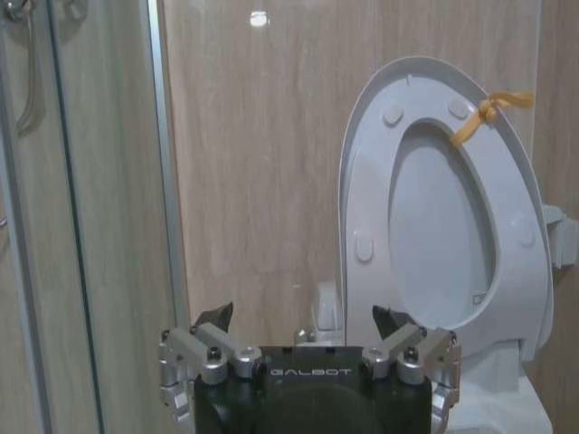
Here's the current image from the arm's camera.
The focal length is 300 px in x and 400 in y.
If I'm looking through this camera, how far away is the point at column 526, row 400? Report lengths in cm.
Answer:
Maybe 56.8 centimeters.
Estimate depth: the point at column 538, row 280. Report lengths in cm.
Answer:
The point at column 538, row 280 sits about 52.2 centimeters away.
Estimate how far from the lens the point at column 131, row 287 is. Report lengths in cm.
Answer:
I'd say 82.3 centimeters.
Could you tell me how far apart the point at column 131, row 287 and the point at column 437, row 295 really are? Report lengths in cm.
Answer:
I get 78.6 centimeters.
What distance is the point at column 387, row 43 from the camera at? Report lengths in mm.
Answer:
About 819 millimeters.
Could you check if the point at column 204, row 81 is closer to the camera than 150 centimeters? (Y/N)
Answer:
Y
